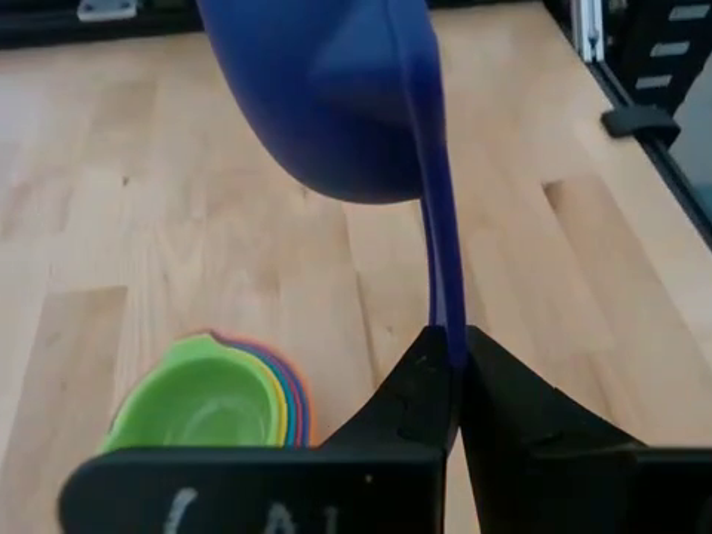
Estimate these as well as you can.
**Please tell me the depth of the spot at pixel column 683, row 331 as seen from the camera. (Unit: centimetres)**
Roughly 26 centimetres

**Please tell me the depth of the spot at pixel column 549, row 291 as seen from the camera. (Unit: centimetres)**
Roughly 28 centimetres

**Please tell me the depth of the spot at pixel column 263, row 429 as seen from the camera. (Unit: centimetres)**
Roughly 19 centimetres

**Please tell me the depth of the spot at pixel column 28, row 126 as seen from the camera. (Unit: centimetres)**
Roughly 40 centimetres

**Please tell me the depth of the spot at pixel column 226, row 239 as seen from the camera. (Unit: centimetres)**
Roughly 32 centimetres

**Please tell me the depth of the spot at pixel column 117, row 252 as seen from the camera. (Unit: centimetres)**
Roughly 32 centimetres

